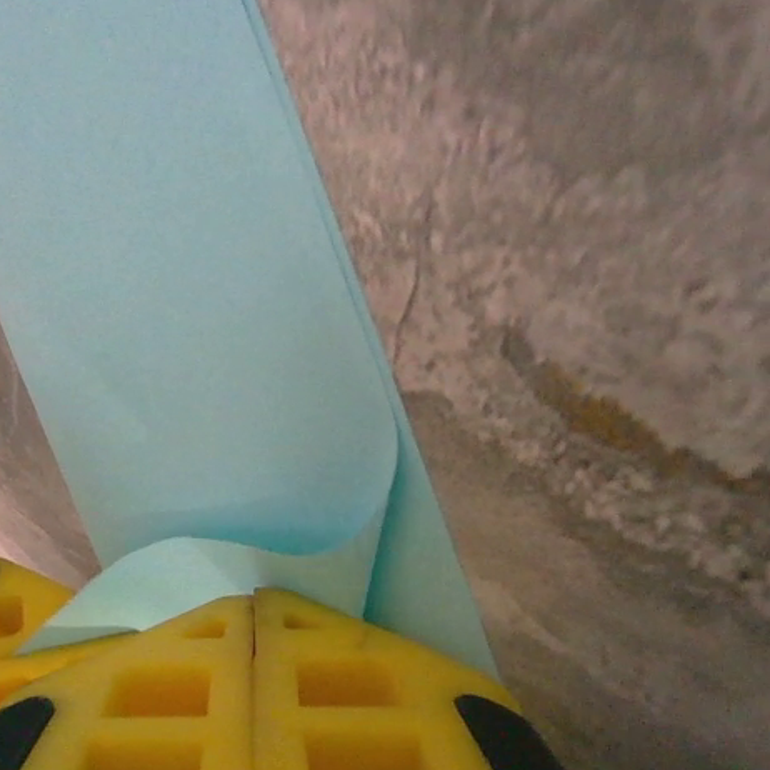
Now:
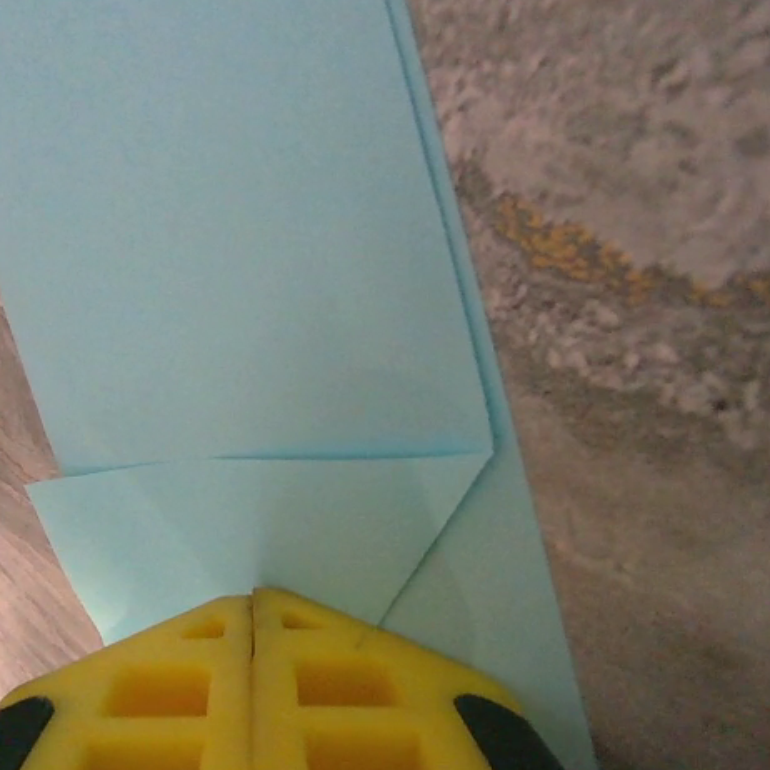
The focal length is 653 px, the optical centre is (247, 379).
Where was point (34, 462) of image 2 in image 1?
[69, 513]
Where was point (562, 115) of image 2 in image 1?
[601, 307]
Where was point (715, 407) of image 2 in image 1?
[740, 577]
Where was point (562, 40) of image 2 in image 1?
[603, 244]
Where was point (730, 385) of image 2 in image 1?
[754, 561]
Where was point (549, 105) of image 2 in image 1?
[589, 296]
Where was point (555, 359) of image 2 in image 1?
[591, 510]
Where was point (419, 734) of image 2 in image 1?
on the gripper
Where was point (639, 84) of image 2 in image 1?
[672, 294]
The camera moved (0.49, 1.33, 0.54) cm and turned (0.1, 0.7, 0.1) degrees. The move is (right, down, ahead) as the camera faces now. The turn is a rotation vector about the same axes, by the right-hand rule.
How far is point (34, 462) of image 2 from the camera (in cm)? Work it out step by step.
Match in image 1: (69, 513)
Lens distortion: small
Without the rotation = (69, 513) rotated by (-0.1, -0.7, -0.1) degrees = (61, 515)
Disparity in y = 515 - 462 = 53 px
Pixels from centre = 515 - 379 = 136 px
Depth = (focal length * move down - pixels from centre * move ahead) / disparity = (653 * 1.33 - 136 * 0.54) / 53 = (868.49 - 73.44) / 53 = 795.05 / 53 = 15.0 cm
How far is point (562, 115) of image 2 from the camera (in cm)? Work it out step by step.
Match in image 1: (601, 307)
Lens distortion: small
Without the rotation = (601, 307) rotated by (-0.1, -0.7, -0.1) degrees = (591, 308)
Disparity in y = 308 - 115 = 193 px
Pixels from centre = 308 - 379 = -71 px
Depth = (focal length * move down - pixels from centre * move ahead) / disparity = (653 * 1.33 - (-71) * 0.54) / 193 = (868.49 - (-38.34)) / 193 = 906.83 / 193 = 4.7 cm
